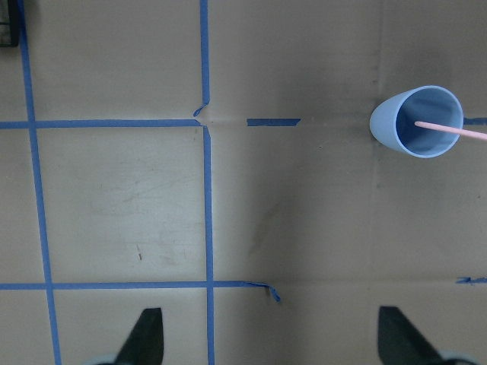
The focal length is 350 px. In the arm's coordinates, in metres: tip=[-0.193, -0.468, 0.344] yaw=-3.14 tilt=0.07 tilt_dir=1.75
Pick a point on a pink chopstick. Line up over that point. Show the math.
Pink chopstick: pixel (430, 125)
Going straight down, the gripper lands at: (251, 182)
Error right in the image ≈ 0.203 m
Error up in the image ≈ 0.080 m
Image right, in the arm's axes = (cos(yaw), sin(yaw)) = (cos(-3.14), sin(-3.14)) = (-1.000, -0.002)
Image up, in the arm's axes = (-sin(yaw), cos(yaw)) = (0.002, -1.000)
Move = error right × image right + error up × image up = 0.203 × (-1.000, -0.002) + 0.080 × (0.002, -1.000) = (-0.203, -0.080) m
New position = tip + move = (-0.193, -0.468) + (-0.203, -0.080) = (-0.396, -0.548) m
Length of the move = √((-0.203)² + (-0.080)²) = 0.218 m
Lined up to begin with (within 0.02 m)? 0.218 ≥ 0.02, so no
